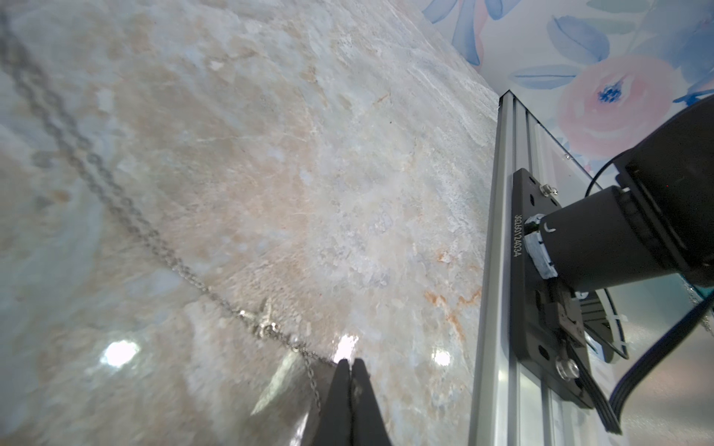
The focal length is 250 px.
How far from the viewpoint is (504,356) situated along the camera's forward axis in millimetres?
153

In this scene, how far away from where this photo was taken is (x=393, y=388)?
110 millimetres

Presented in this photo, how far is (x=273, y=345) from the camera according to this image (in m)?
0.093

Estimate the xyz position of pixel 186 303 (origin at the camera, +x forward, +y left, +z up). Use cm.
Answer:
(8.5, 5.7, -2.5)

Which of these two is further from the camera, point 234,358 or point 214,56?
point 214,56

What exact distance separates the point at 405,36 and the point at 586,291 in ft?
0.938

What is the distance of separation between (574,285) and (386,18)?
0.300 m

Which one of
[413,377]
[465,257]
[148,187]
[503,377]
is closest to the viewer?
[148,187]

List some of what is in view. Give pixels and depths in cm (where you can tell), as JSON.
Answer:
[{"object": "black arm mount", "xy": [541, 270], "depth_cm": 19.2}, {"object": "silver chain", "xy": [154, 235]}]

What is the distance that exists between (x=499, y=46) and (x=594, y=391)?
1.369ft

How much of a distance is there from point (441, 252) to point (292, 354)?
0.110 meters

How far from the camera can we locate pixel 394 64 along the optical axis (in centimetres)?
23.9

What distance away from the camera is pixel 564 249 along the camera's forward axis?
0.183 metres

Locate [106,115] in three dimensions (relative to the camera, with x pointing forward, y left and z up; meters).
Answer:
(0.096, 0.095, 0.041)

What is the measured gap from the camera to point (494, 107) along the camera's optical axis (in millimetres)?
334

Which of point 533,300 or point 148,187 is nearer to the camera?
point 148,187

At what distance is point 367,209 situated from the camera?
0.145 meters

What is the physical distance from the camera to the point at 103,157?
9.0cm
